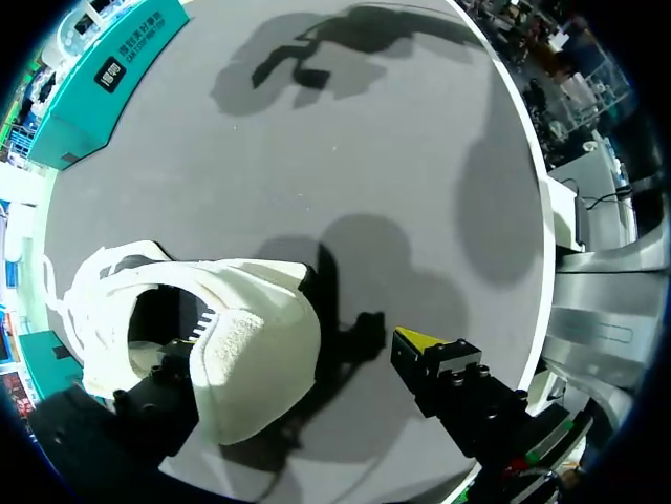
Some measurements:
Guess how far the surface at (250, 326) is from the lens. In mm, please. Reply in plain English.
The surface at (250, 326) has a depth from the camera of 68 mm.
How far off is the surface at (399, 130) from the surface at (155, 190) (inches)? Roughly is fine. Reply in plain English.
The straight-line distance between the surface at (155, 190) and the surface at (399, 130) is 10 in.
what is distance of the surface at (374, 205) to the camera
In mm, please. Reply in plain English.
The depth of the surface at (374, 205) is 172 mm.
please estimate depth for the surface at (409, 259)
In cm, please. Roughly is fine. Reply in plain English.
The surface at (409, 259) lies at roughly 17 cm from the camera.
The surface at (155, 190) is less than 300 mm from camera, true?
Yep.
